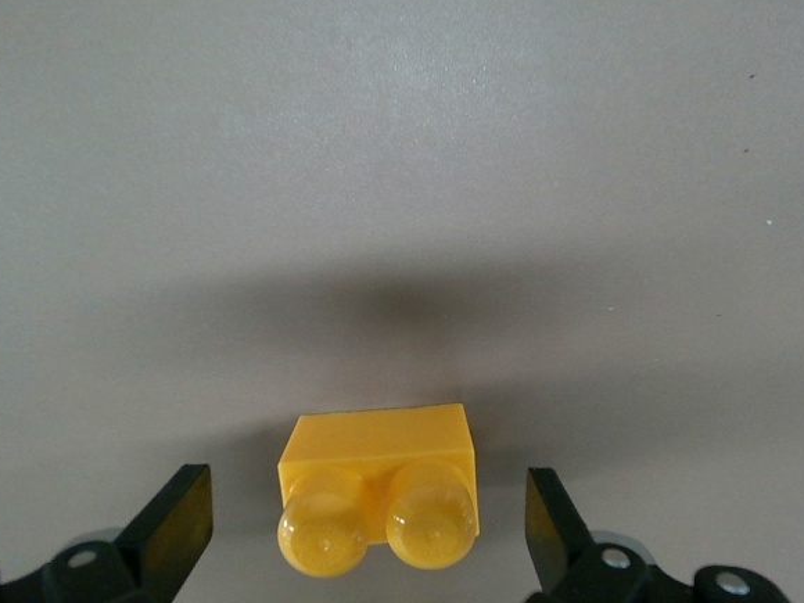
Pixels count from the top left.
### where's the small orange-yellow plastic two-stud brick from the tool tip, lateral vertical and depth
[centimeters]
Right by 0.5 cm; up by 0.0 cm; forward by 0.3 cm.

